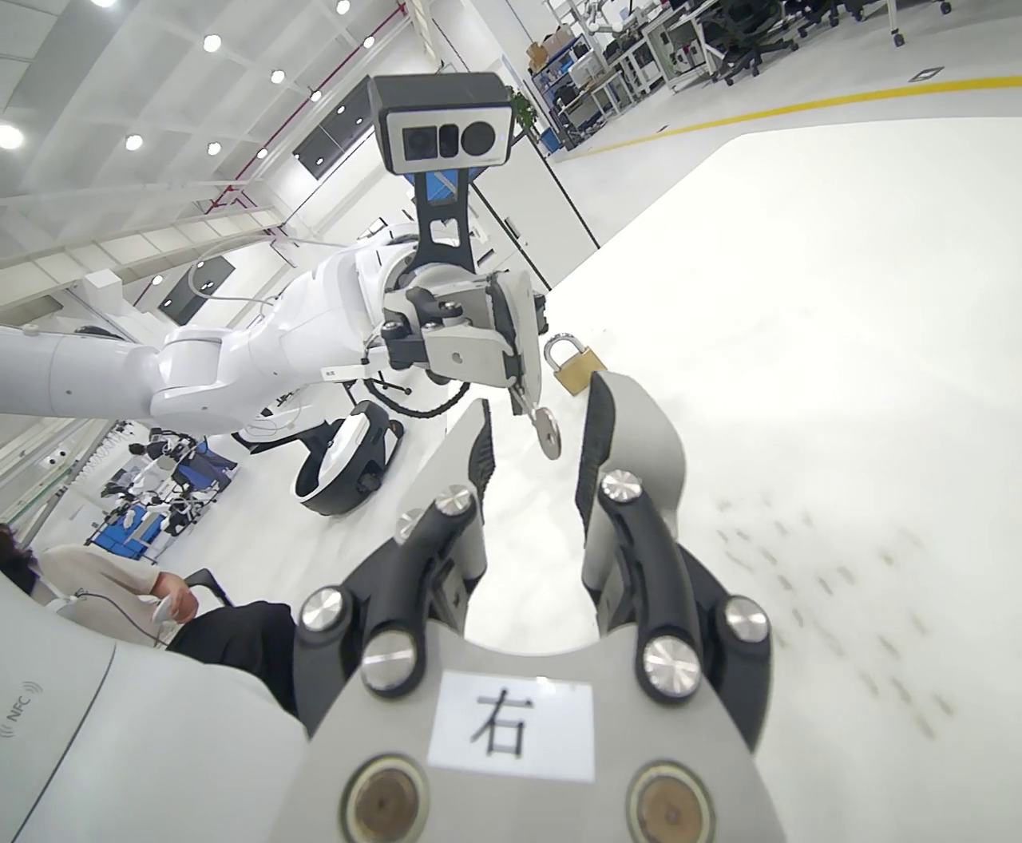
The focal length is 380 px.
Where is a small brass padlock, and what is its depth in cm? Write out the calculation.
Position in the image: (576, 370)
Edge pixels: (555, 376), (585, 346)
Size in the image = √((585 - 555)² + (376 - 346)²) = 42 px
Actual size ≈ 4.0 cm
Depth = focal length × actual size / size in the image = 380 × 4.0 / 42 = 36.2 cm
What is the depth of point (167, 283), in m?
5.406
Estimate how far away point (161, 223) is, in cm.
513.9
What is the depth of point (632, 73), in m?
5.119
